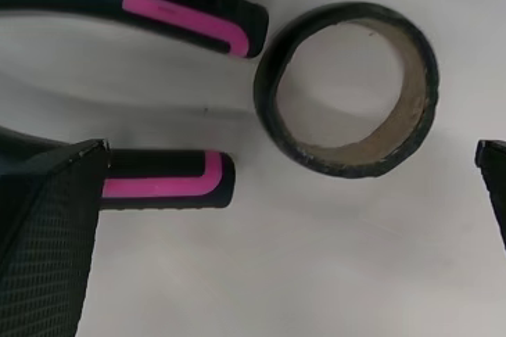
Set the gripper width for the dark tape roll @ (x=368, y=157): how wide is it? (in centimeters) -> 4.6 cm
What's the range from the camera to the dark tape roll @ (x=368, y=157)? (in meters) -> 0.135 m
